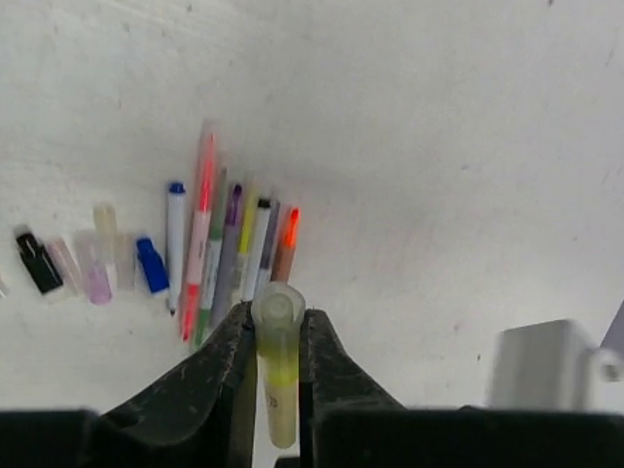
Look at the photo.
[INFO] the point at (219, 159)/the pen at (279, 353) farther from lens: the point at (219, 159)
[INFO] depth reading for the point at (320, 386): 8.9 cm
[INFO] the point at (357, 143) range from camera: 38.6 cm
[INFO] depth to the point at (369, 220): 42.1 cm
[INFO] the point at (203, 162) distance to camera: 32.4 cm
[INFO] the point at (179, 251) depth estimate: 33.1 cm
[INFO] the point at (534, 99) depth from viewpoint: 47.3 cm
